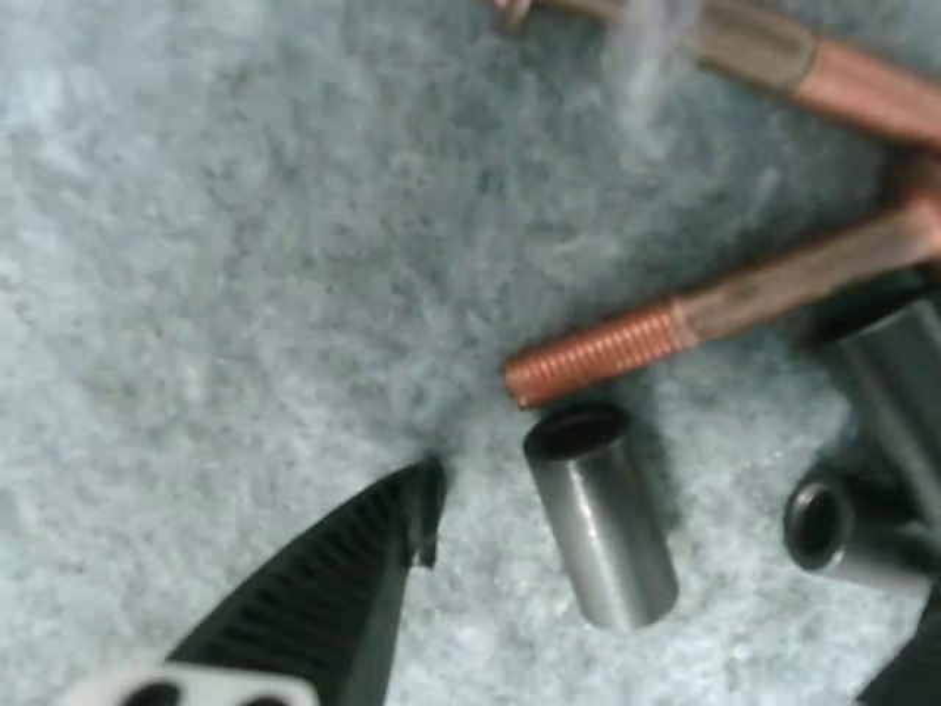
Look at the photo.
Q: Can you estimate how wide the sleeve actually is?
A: The real-world width of the sleeve is close to 1.8 cm.
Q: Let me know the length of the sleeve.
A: The object referred to as the sleeve is roughly 4.1 cm long.
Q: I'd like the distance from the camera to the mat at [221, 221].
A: The distance between the lens and the mat is 10.8 cm.
